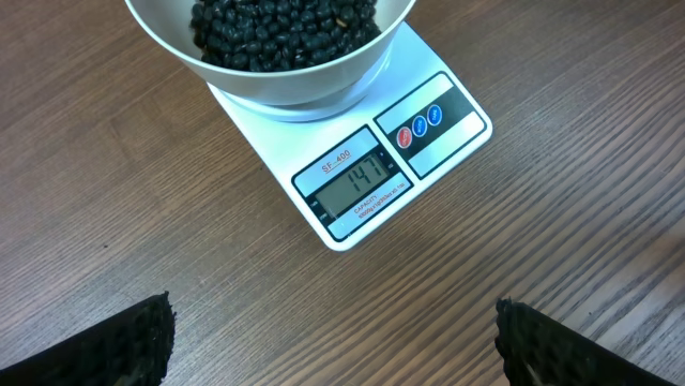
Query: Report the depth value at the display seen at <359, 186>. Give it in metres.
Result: 0.241m
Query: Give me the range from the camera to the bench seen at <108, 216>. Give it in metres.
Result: 0.252m
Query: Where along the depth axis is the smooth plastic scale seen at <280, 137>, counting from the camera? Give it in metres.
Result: 0.244m
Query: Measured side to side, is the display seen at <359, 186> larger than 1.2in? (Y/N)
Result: N
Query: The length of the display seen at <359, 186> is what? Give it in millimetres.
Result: 51mm
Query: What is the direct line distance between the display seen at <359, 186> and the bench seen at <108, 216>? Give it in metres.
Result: 0.184m
